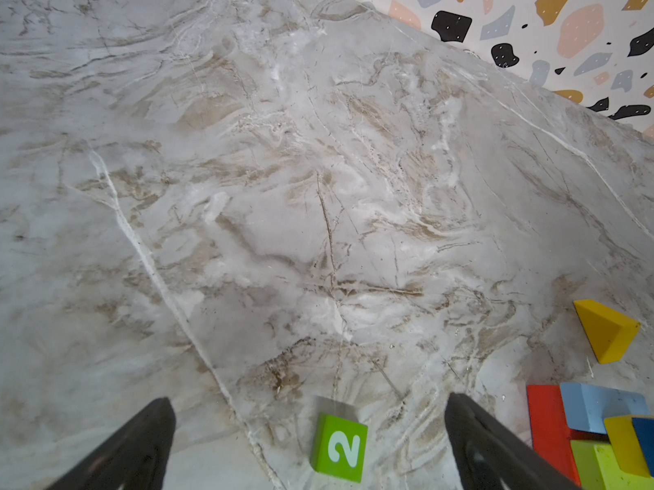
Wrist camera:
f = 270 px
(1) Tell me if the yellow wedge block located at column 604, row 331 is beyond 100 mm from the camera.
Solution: yes
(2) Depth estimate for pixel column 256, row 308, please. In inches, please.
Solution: 7.8
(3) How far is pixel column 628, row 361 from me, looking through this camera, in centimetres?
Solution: 28.8
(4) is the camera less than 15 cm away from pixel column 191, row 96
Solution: no
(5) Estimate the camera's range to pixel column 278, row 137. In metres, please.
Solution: 0.265
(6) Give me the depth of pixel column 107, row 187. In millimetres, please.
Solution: 199
